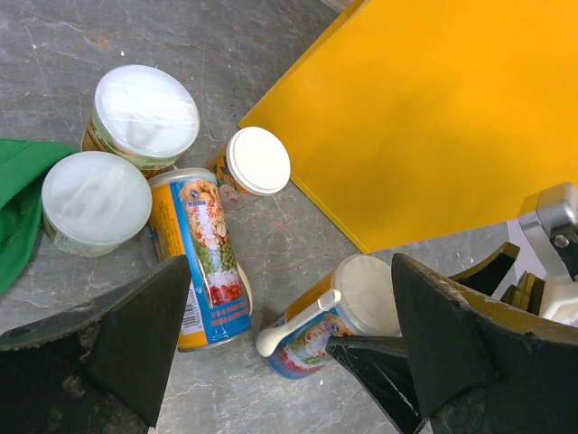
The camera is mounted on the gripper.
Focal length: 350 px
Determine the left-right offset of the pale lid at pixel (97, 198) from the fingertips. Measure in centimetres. The lateral offset of the pale lid at pixel (97, 198) from the gripper fingertips is 13.2 centimetres to the left.
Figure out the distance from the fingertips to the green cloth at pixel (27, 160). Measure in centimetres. Distance from the claw tips to the green cloth at pixel (27, 160) is estimated at 21.3 centimetres.
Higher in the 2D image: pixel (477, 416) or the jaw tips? In the 2D image, the jaw tips appear higher than pixel (477, 416).
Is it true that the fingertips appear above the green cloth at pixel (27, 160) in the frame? No.
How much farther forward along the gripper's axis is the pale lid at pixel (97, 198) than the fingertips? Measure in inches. Depth-wise, along the approach, the pale lid at pixel (97, 198) lies in front of the fingers by 3.3 inches.
